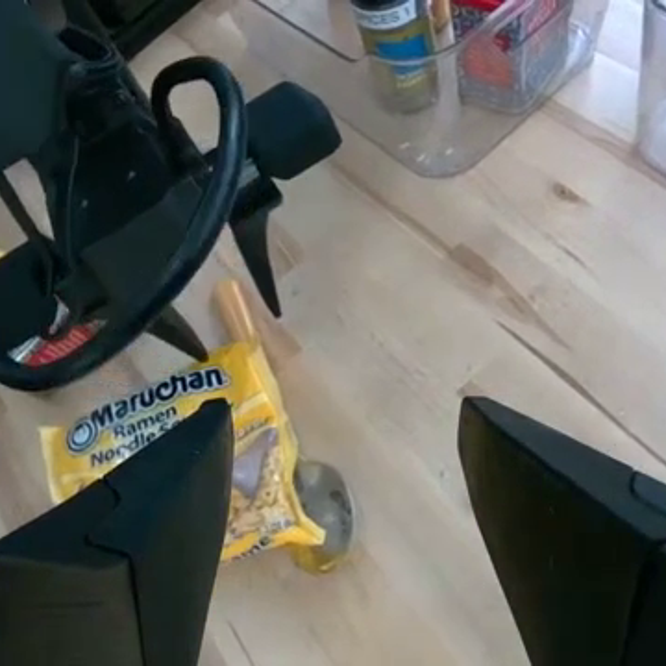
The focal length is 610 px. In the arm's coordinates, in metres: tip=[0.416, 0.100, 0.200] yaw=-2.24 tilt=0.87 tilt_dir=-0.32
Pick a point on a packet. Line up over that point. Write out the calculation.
Packet: pixel (252, 426)
Going straight down, the gripper lands at: (488, 544)
Error right in the picture ≈ -0.109 m
Error up in the picture ≈ 0.058 m
Picture right, in the arm's axes = (cos(yaw), sin(yaw)) = (cos(-2.24), sin(-2.24)) = (-0.620, -0.784)
Picture up, in the arm's axes = (-sin(yaw), cos(yaw)) = (0.784, -0.620)
Move = error right · picture right + error up · picture up = -0.109 · (-0.620, -0.784) + 0.058 · (0.784, -0.620) = (0.113, 0.049) m
New position = tip + move = (0.416, 0.100) + (0.113, 0.049) = (0.529, 0.149) m
Distance to move = √(0.113² + 0.049²) = 0.123 m
Lined up before the move (within 0.02 m)? 0.123 ≥ 0.02, so no
